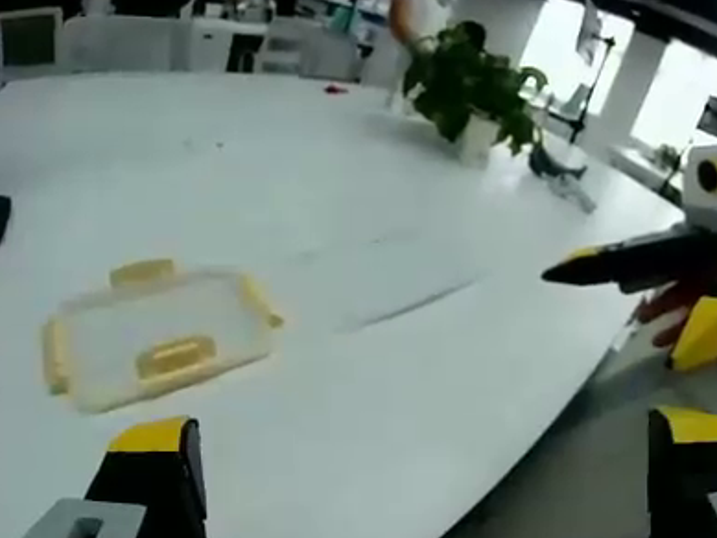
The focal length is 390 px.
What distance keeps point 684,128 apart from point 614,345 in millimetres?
5432

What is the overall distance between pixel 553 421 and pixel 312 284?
262 mm

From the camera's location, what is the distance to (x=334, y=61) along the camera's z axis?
2.669 m

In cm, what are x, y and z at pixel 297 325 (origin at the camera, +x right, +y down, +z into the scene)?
(-5.3, 4.9, 33.6)

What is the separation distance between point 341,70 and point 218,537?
3.005 metres

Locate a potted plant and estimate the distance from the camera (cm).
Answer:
(472, 93), 77.5 cm

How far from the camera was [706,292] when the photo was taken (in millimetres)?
153

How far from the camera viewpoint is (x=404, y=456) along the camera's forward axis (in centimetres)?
25.3

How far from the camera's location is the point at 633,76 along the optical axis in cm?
396.4

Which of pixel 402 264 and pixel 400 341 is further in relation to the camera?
pixel 402 264

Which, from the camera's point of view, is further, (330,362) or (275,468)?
(330,362)

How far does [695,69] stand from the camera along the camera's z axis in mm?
3255

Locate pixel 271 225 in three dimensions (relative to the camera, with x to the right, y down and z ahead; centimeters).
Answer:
(-10.2, -4.9, 45.1)

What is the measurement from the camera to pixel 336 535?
0.641 ft

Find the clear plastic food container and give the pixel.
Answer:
(163, 334)

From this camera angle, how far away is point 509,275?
49.1 cm

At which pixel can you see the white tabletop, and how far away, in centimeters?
(380, 183), 63.4 centimeters

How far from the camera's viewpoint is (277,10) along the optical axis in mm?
3561

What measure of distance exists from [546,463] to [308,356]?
21.1cm

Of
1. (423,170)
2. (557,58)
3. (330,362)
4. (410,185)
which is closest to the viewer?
(330,362)
